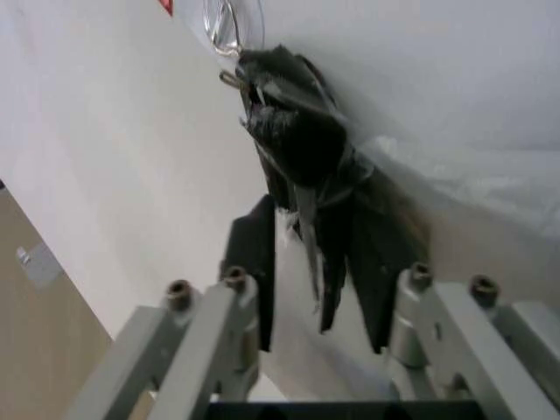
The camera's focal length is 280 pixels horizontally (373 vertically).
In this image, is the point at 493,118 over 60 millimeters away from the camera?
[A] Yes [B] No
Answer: [A] Yes
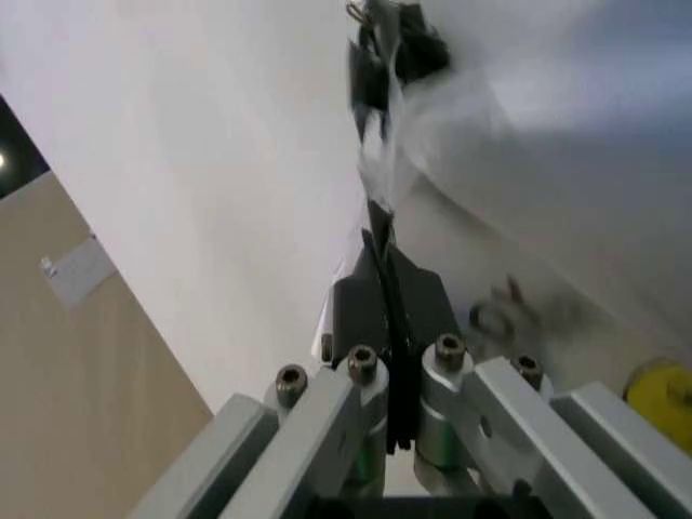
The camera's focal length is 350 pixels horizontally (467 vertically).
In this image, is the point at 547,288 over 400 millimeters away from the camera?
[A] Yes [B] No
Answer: [B] No
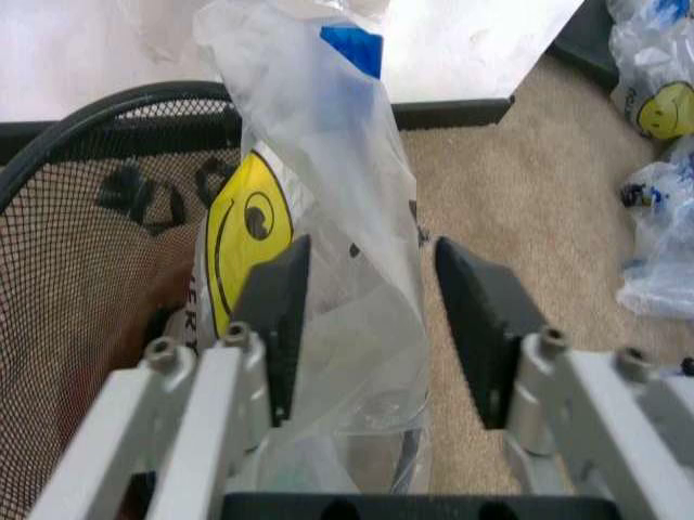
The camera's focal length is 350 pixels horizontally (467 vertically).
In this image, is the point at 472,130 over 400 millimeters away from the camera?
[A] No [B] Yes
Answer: [B] Yes
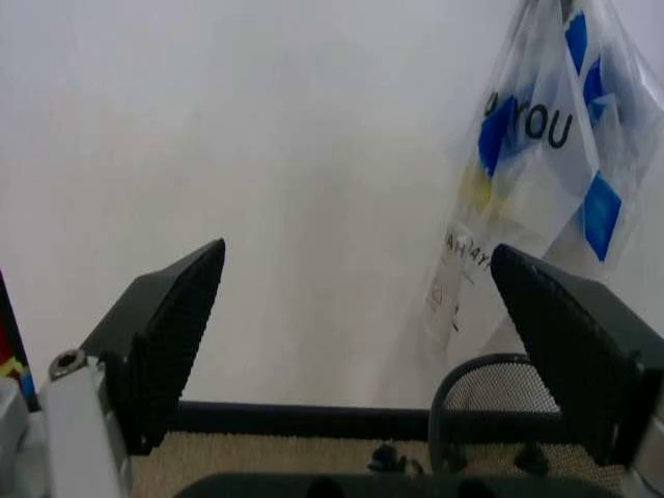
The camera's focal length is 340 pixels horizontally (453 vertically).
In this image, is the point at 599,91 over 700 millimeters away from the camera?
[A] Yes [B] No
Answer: [B] No
